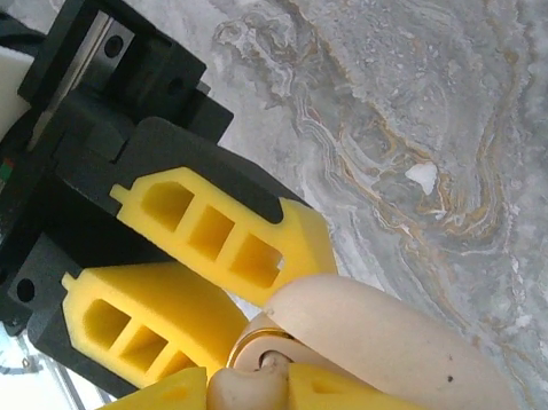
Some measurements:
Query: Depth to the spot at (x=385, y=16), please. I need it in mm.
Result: 336 millimetres
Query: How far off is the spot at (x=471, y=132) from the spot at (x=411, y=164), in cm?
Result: 4.2 centimetres
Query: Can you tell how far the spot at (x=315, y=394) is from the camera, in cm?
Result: 7.7 centimetres
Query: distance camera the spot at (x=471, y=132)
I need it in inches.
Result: 11.7 inches
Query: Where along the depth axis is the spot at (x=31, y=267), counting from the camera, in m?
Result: 0.109 metres
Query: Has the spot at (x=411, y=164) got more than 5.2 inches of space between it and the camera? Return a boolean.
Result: True
